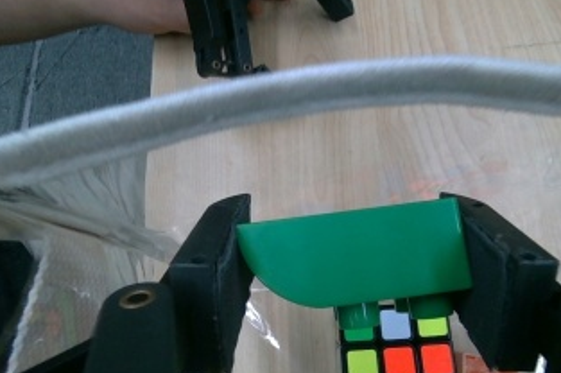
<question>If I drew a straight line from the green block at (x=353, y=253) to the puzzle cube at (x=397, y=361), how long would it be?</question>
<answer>12.9 cm.</answer>
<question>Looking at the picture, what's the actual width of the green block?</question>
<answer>2.0 cm.</answer>
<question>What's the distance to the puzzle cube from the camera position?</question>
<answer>18.8 cm.</answer>
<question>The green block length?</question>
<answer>4.6 cm.</answer>
